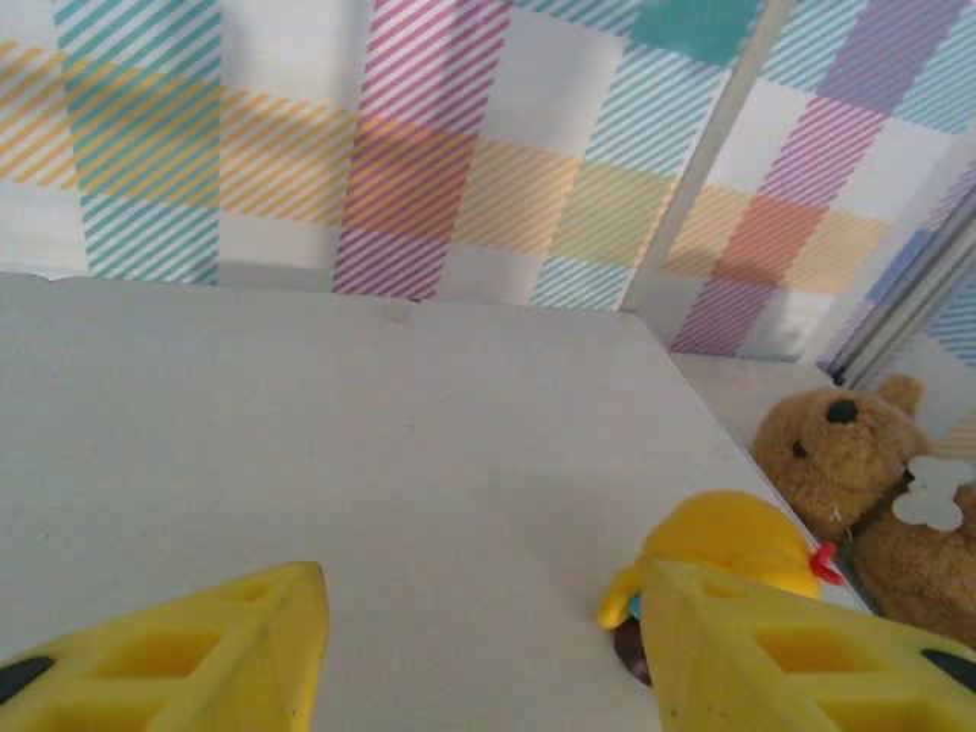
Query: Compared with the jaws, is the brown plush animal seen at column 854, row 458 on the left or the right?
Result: Right.
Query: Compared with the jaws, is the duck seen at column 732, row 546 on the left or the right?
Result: Right.
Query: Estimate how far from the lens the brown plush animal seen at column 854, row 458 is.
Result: 39.5 cm.
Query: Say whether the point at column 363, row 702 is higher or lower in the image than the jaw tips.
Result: Lower.
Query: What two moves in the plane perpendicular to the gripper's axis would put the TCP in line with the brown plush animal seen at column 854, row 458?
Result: Right by 25.0 cm and down by 15.5 cm.
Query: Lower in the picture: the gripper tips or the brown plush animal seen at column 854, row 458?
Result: The gripper tips.
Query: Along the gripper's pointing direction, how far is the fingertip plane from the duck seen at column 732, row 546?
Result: 3.0 cm.
